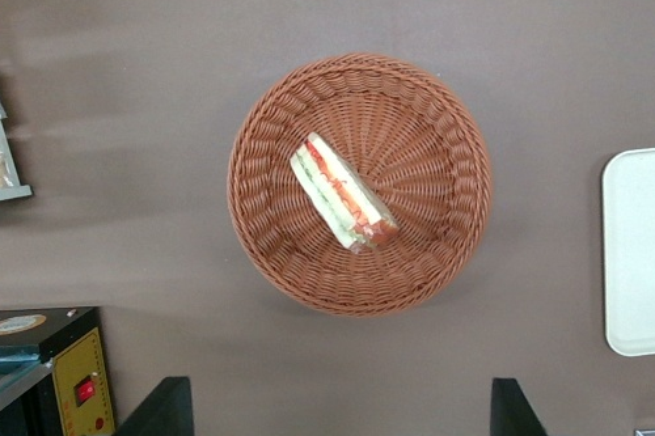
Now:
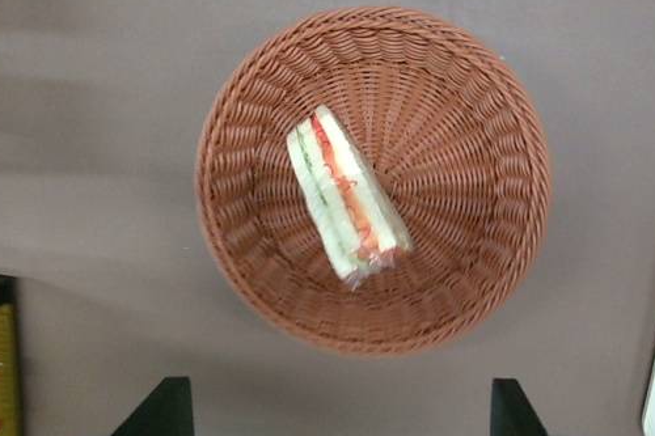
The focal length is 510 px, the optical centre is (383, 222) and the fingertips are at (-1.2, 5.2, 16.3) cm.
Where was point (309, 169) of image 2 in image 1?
[310, 179]
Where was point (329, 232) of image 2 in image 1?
[332, 218]
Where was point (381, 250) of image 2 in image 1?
[371, 224]
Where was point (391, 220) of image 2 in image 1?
[376, 204]
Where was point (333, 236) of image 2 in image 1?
[335, 221]
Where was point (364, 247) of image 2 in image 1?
[358, 224]
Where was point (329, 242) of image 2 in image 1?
[333, 225]
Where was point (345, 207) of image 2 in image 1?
[340, 200]
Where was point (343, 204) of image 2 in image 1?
[339, 198]
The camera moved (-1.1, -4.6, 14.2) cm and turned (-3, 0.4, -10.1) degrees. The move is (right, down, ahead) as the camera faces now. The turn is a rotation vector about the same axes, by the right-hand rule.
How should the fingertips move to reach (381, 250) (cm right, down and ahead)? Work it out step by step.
In image 1: (371, 224)
Lens distortion: small
With the camera's turn undone = (371, 224) rotated by (3, -0.4, 10.1) degrees = (370, 195)
Shift in y = 195 - 250 = -55 px
Pixels from centre = 195 - 222 = -27 px
Depth = (focal length * move down - pixels from centre * move ahead) / shift = (510 * (-4.6) - (-27) * 14.2) / (-55) = (-2346 - (-383.4)) / (-55) = -1962.6 / (-55) = 35.7 cm
Right of the camera = (x - centre x) * depth / focal length = (381 - 383) * 35.7 / 510 = -0.1 cm
Down from the camera = (y - centre y) * depth / focal length = (250 - 222) * 35.7 / 510 = 2.0 cm
From the fingertips = (right, down, depth) - fingertips = (-0.1, 2.0, 35.7) - (-1.2, 5.2, 16.3) = (1.1, -3.2, 19.4) cm
Between the fingers? no
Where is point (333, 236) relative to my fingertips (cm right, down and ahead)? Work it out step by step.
In image 1: (335, 221)
Lens distortion: small
With the camera's turn undone = (335, 221) rotated by (3, -0.4, 10.1) degrees = (335, 186)
Shift in y = 186 - 236 = -50 px
Pixels from centre = 186 - 222 = -36 px
Depth = (focal length * move down - pixels from centre * move ahead) / shift = (510 * (-4.6) - (-36) * 14.2) / (-50) = (-2346 - (-511.2)) / (-50) = -1834.8 / (-50) = 36.7 cm
Right of the camera = (x - centre x) * depth / focal length = (333 - 383) * 36.7 / 510 = -3.6 cm
Down from the camera = (y - centre y) * depth / focal length = (236 - 222) * 36.7 / 510 = 1.0 cm
From the fingertips = (right, down, depth) - fingertips = (-3.6, 1.0, 36.7) - (-1.2, 5.2, 16.3) = (-2.4, -4.2, 20.4) cm
Between the fingers? no
